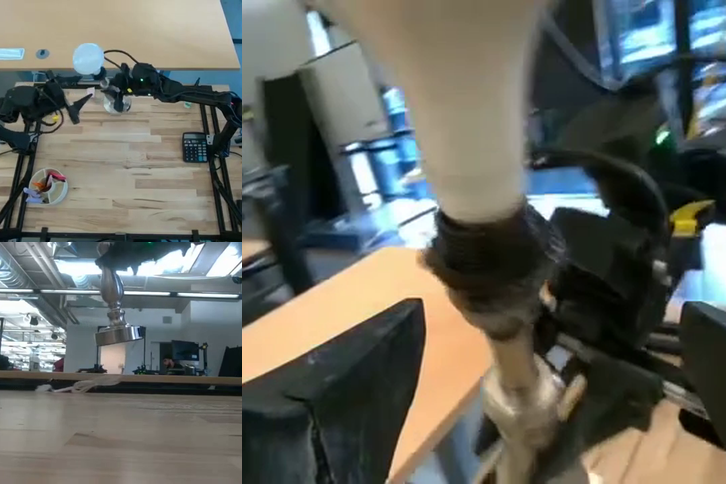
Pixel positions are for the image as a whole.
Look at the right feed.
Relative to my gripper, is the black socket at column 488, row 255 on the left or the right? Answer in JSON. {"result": "left"}
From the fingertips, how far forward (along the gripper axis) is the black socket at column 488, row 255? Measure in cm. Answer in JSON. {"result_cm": 4.2}
